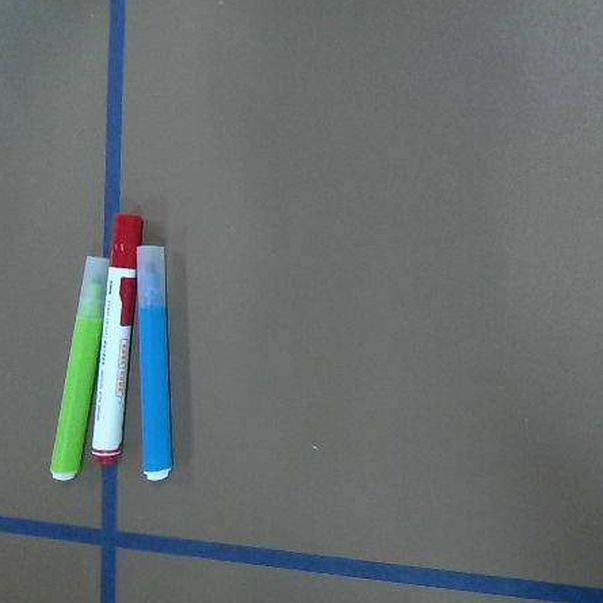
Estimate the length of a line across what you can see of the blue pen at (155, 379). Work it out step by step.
Physical size: about 13.3 cm
Edge pixels: (151, 245), (158, 479)
Size in the image = sqrt((158 - 151)^2 + (479 - 245)^2) = 234 px
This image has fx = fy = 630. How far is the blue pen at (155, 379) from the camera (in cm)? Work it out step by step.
Depth = focal length * physical size / size in the image = 630 * 13.3 / 234 = 35.8 cm
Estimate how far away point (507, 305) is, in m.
0.327
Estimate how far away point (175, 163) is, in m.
0.363
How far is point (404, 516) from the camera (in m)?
0.338
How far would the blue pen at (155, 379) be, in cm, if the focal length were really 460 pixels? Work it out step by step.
Depth = focal length * physical size / size in the image = 460 * 13.3 / 234 = 26.1 cm
